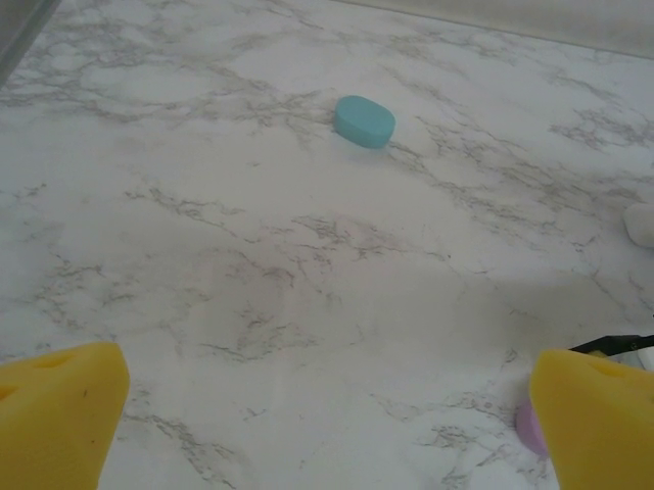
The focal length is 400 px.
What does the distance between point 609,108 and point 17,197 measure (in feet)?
2.026

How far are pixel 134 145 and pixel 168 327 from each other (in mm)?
173

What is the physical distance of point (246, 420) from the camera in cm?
26.0

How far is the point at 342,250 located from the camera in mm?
330

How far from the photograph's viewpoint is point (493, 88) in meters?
0.459

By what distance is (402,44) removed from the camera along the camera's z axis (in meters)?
0.475

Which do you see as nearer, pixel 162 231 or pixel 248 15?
pixel 162 231

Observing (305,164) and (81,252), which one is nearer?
(81,252)

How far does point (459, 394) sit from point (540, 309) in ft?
0.349

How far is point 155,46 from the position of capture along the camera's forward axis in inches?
16.41

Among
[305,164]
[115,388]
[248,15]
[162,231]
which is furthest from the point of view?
[248,15]

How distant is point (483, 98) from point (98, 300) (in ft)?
1.416

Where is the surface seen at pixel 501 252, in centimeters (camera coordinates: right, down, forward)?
(15.5, 0.7, 35.0)

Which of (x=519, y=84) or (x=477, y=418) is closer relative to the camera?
(x=477, y=418)

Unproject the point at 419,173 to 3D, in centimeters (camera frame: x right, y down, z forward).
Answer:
(9.0, -6.8, 38.2)

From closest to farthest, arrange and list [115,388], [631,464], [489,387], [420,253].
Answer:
1. [631,464]
2. [115,388]
3. [489,387]
4. [420,253]

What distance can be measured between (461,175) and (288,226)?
18.0cm

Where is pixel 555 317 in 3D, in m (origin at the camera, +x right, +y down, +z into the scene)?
(0.190, 0.061, 0.327)

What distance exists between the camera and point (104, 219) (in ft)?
1.032

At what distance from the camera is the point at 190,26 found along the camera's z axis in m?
0.440

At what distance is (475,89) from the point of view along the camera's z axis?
45.4cm

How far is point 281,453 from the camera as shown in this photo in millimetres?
254

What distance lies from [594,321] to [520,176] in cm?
15.2
